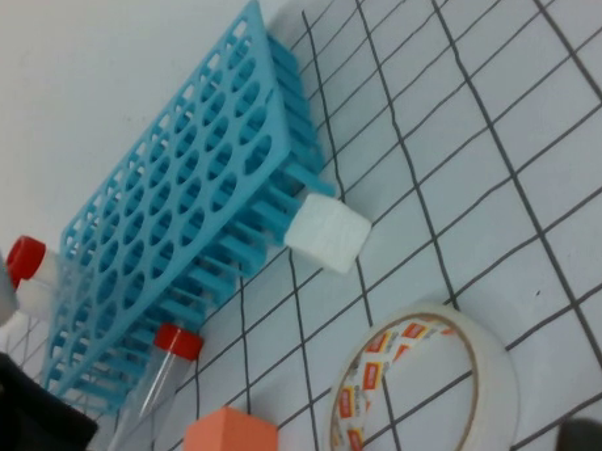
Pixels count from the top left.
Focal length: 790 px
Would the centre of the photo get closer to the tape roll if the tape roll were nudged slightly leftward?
yes
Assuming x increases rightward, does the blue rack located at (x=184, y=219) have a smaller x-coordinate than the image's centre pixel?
yes
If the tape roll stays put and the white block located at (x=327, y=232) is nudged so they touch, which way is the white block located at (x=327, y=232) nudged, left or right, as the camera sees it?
right
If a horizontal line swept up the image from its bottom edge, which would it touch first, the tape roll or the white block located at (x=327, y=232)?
the tape roll
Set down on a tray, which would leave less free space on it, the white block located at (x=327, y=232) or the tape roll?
the tape roll
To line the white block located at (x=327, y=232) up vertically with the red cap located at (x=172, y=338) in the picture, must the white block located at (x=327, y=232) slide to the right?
no
